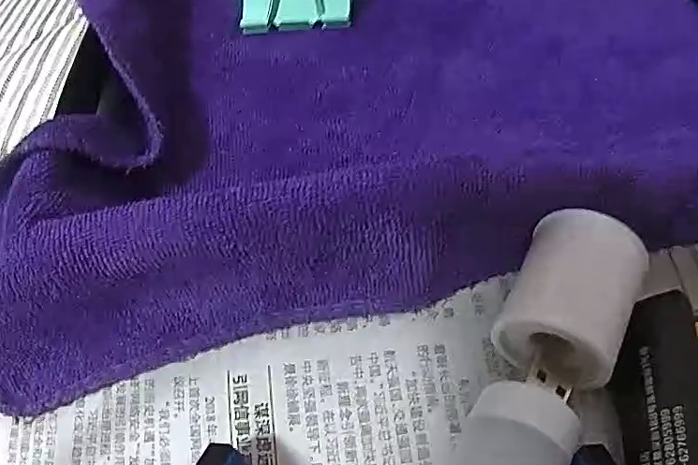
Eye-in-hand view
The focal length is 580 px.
Which has more distance from the camera: the white roll at (581, 278) or the purple towel?
A) the white roll B) the purple towel

B)

Give your best guess for how wide the white roll at (581, 278) is. In inches, please.

1 in

Q: distance between the purple towel at (518, 71) and the white roll at (581, 278)?
A) 18 in B) 8 in C) 4 in

C)

